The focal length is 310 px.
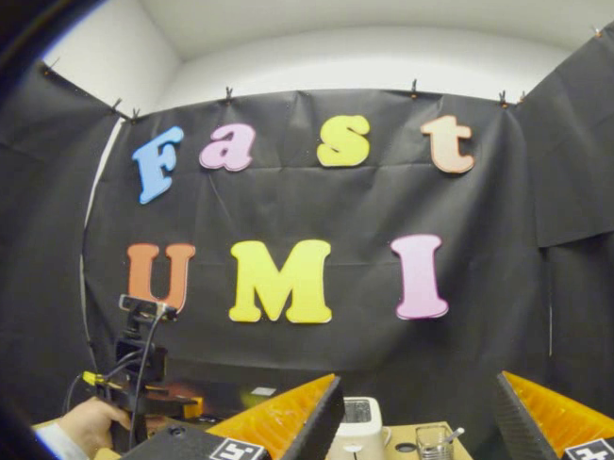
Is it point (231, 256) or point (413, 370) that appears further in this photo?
point (231, 256)

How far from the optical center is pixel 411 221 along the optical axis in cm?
97.2

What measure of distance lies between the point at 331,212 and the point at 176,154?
2.406ft

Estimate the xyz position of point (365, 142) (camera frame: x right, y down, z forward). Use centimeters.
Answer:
(20.1, -37.6, 109.6)

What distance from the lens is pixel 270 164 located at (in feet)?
3.73

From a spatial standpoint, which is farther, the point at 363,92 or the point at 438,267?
the point at 363,92

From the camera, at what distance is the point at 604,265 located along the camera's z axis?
1.617 ft

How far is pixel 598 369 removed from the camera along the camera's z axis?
1.429 feet

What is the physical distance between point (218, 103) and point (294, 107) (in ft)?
1.19

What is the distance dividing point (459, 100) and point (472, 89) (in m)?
0.14

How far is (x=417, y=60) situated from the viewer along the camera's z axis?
123.8cm

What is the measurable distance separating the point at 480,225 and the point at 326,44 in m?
1.34

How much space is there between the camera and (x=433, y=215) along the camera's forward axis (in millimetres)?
957

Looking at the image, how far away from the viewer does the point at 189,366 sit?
3.122 ft

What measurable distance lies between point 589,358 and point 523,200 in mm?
682

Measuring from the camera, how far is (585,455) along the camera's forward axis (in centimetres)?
3.2

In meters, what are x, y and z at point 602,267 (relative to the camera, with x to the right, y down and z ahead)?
(0.750, 0.092, 0.502)

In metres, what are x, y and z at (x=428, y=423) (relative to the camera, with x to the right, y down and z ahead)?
(0.344, 0.724, 0.747)

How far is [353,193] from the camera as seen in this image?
1.05 meters

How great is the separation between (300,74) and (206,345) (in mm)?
1332
